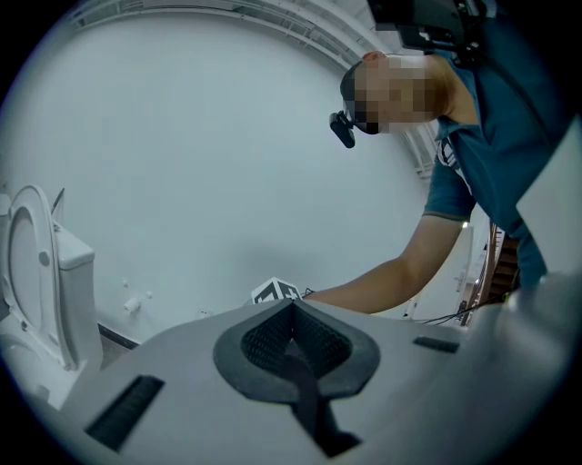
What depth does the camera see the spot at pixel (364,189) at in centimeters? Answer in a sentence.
It's roughly 97.9 centimeters from the lens.
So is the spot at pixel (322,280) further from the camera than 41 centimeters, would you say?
Yes.
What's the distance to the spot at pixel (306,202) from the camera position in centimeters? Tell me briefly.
Depth: 77.3 centimeters.
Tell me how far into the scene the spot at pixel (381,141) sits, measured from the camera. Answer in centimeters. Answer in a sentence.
I'd say 107.9 centimeters.
